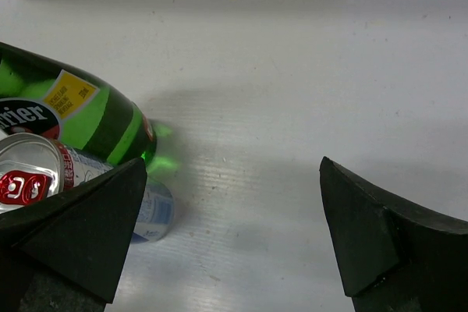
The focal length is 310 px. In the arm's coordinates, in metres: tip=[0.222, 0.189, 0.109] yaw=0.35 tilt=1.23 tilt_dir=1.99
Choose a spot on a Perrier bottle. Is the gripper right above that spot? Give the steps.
Perrier bottle: pixel (42, 96)
Spot straight below the gripper: (262, 197)
Gap right in the picture ≈ -0.101 m
Gap up in the picture ≈ 0.039 m
Picture right, in the arm's axes = (cos(yaw), sin(yaw)) = (cos(0.35), sin(0.35)) = (0.939, 0.343)
Picture up, in the arm's axes = (-sin(yaw), cos(yaw)) = (-0.343, 0.939)
Move = gap right · picture right + gap up · picture up = -0.101 · (0.939, 0.343) + 0.039 · (-0.343, 0.939) = (-0.108, 0.002) m
New position = tip + move = (0.222, 0.189) + (-0.108, 0.002) = (0.114, 0.191) m
Length of the move = √((-0.108)² + 0.002²) = 0.108 m
Lined up (within 0.02 m)? 0.108 ≥ 0.02, so no
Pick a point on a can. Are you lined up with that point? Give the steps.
Can: pixel (30, 167)
Spot straight below the gripper: (262, 197)
Gap right in the picture ≈ -0.088 m
Gap up in the picture ≈ -0.003 m
Picture right, in the arm's axes = (cos(yaw), sin(yaw)) = (cos(0.35), sin(0.35)) = (0.939, 0.343)
Picture up, in the arm's axes = (-sin(yaw), cos(yaw)) = (-0.343, 0.939)
Move = gap right · picture right + gap up · picture up = -0.088 · (0.939, 0.343) + (-0.003) · (-0.343, 0.939) = (-0.082, -0.033) m
New position = tip + move = (0.222, 0.189) + (-0.082, -0.033) = (0.140, 0.156) m
Length of the move = √((-0.082)² + (-0.033)²) = 0.088 m
Lined up (within 0.02 m)? 0.088 ≥ 0.02, so no
